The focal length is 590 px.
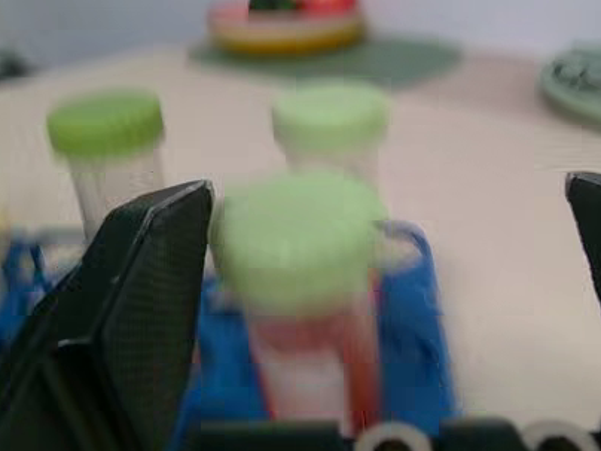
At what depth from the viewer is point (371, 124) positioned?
0.173m

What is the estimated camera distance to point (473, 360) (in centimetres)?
21.4

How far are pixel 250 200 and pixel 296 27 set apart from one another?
57.1 cm

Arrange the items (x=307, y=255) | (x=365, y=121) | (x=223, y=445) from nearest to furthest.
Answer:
(x=223, y=445) → (x=307, y=255) → (x=365, y=121)

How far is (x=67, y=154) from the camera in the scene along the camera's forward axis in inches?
6.98

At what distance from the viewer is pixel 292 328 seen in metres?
0.118

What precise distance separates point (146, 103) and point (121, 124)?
1.3 cm

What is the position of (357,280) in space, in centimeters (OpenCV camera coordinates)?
(1.1, 1.1, 11.5)

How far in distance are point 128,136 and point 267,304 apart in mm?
92

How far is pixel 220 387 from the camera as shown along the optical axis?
173mm

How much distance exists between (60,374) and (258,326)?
0.200 feet

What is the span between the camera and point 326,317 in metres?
0.118

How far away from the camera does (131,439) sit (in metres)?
0.069

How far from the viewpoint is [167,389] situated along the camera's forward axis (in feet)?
0.257

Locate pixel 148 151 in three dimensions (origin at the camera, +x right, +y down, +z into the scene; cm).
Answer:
(-4.8, -2.4, 18.8)

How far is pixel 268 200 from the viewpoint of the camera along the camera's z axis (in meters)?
0.114

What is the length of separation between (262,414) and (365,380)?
3.8 centimetres

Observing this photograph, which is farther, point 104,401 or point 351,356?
point 351,356

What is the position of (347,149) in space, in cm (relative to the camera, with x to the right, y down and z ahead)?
(1.4, -2.2, 17.0)

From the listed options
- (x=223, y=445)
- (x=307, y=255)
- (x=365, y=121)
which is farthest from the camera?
(x=365, y=121)

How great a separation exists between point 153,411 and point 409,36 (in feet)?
2.180

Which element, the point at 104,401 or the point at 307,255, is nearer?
the point at 104,401
